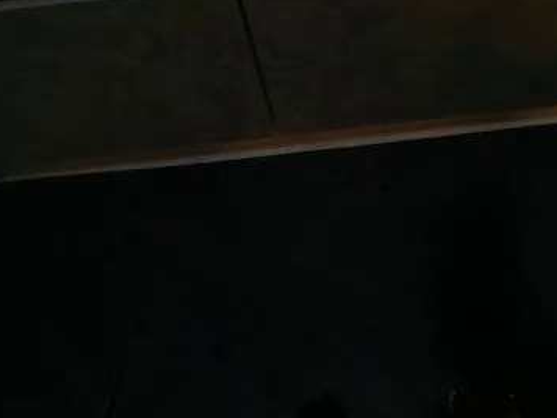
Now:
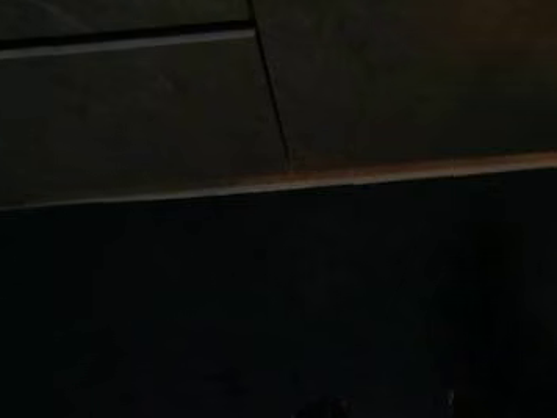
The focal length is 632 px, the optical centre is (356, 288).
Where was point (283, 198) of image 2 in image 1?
[271, 164]
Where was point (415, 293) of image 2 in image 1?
[408, 258]
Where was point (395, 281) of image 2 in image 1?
[387, 245]
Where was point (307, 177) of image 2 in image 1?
[294, 141]
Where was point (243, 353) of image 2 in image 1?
[235, 323]
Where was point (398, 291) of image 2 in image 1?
[391, 257]
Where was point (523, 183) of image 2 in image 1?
[516, 143]
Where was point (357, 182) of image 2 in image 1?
[346, 145]
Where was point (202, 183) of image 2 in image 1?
[186, 151]
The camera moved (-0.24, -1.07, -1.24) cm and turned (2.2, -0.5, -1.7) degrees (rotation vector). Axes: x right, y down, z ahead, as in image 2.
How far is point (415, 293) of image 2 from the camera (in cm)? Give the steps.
Same point in image 1: (408, 258)
Lens distortion: small
Corrected for the turn = (408, 258) rotated by (-2.2, 0.5, 1.7) degrees = (414, 284)
Parallax in y = 284 - 293 = -9 px, too small to triangulate
Depth ≈ 69.1 cm
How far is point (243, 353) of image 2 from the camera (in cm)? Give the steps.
Same point in image 1: (235, 323)
Lens distortion: small
Corrected for the turn = (235, 323) rotated by (-2.2, 0.5, 1.7) degrees = (239, 344)
Parallax in y = 344 - 353 = -9 px, too small to triangulate
Depth ≈ 68.3 cm
